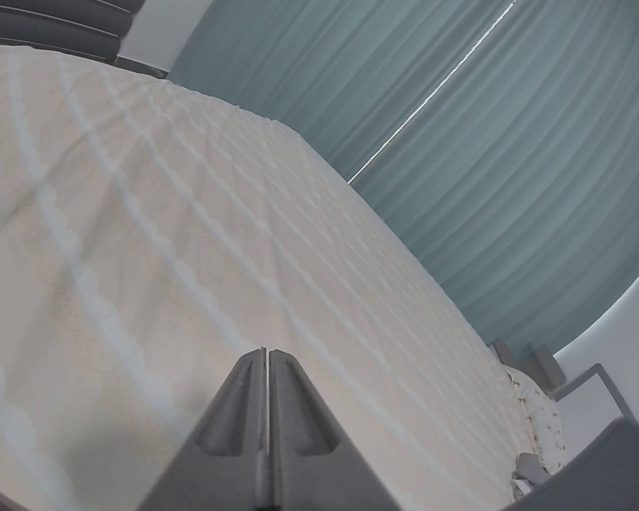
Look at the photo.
Question: please estimate depth for the surface at (149, 203)
Answer: 205 millimetres

Question: Depth to the surface at (394, 357), please.
Answer: 379 millimetres

Question: how far is the surface at (62, 75) from the surface at (482, 319) in real life
Answer: 1933 millimetres

Question: what is distance between the surface at (60, 145) and the surface at (149, 203)
Answer: 110 millimetres

Question: How far does the camera sit from the surface at (485, 260)?
Answer: 1334 millimetres

Question: What's the z-distance of the surface at (60, 145) from the camera?
Answer: 149 millimetres

